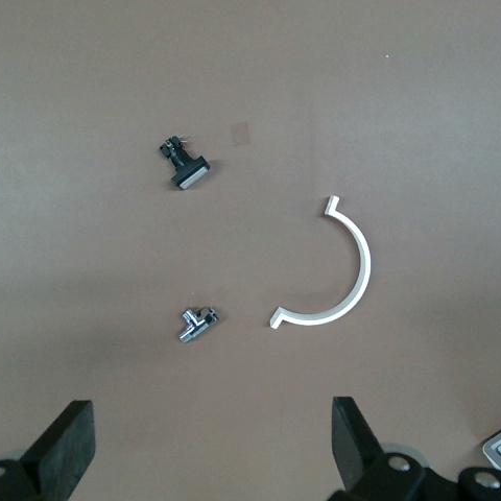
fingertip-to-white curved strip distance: 39.6 centimeters
